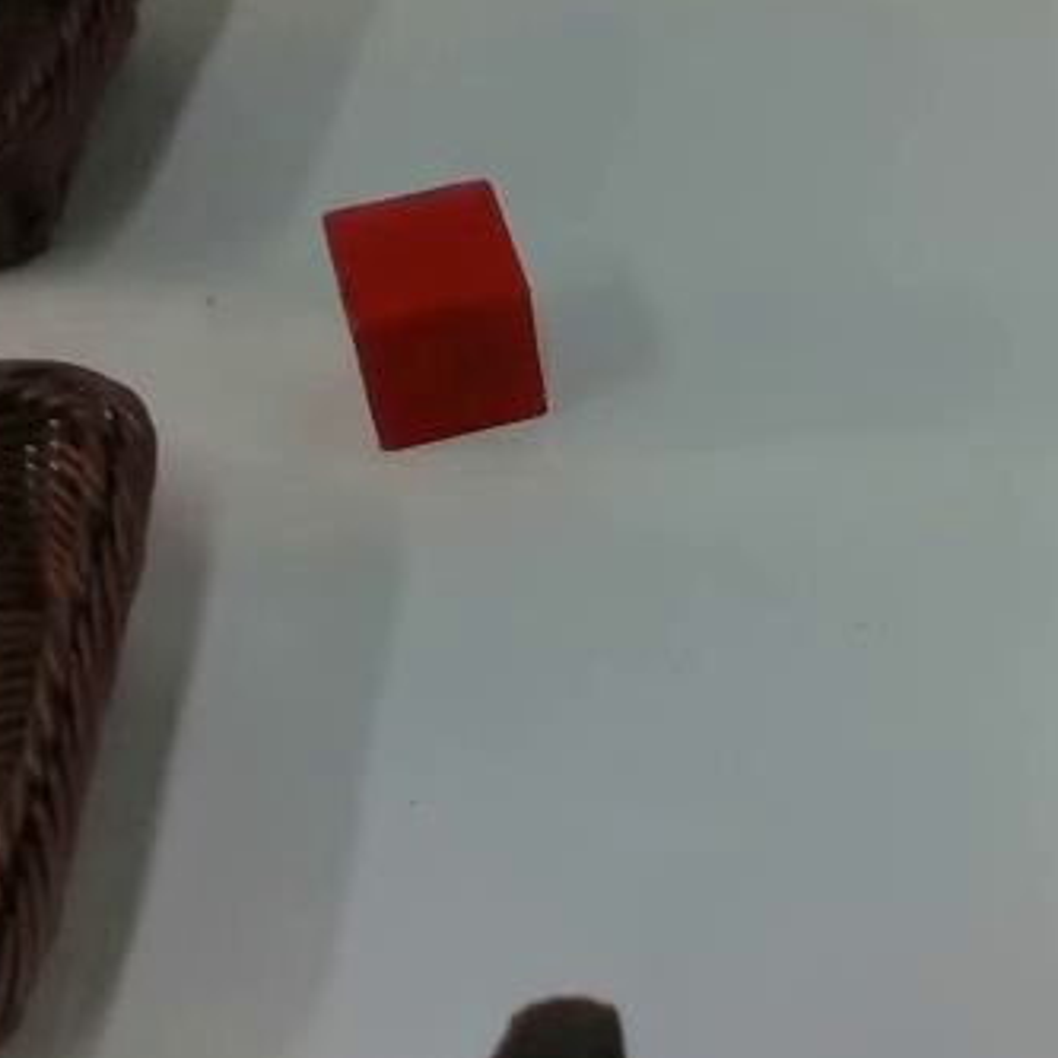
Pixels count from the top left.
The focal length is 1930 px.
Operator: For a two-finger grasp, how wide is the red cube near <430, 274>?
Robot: approximately 1.9 in
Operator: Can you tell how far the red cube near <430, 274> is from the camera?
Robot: approximately 20.4 in
